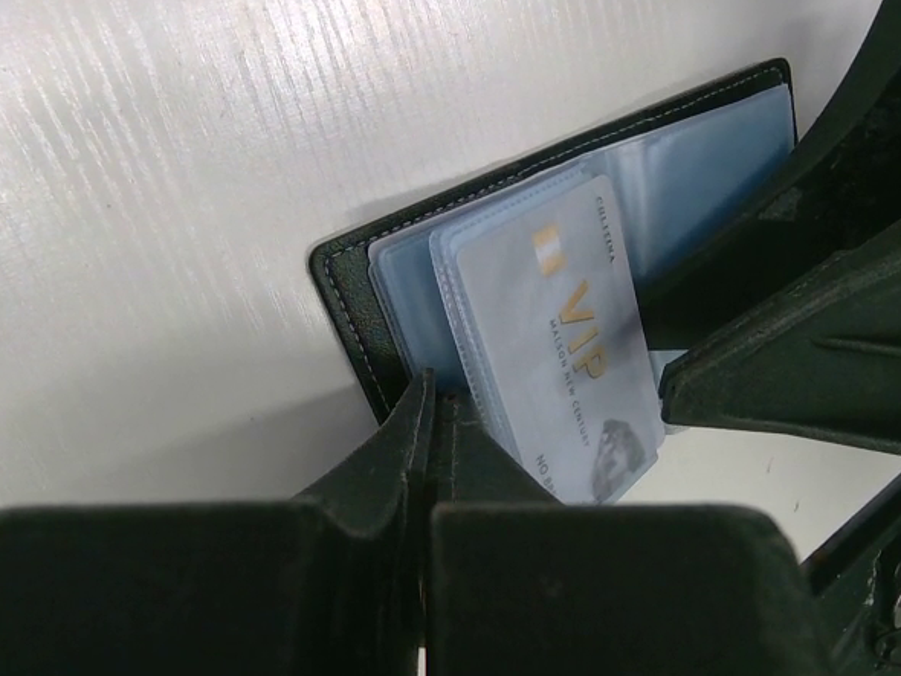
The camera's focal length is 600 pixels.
[request] Which side of the card holder at (339, 263) is the thin credit card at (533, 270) on in the image, left or right?
[reply] Right
[request] Would the fingertips overshoot the thin credit card if the gripper advanced 4cm?
[reply] Yes
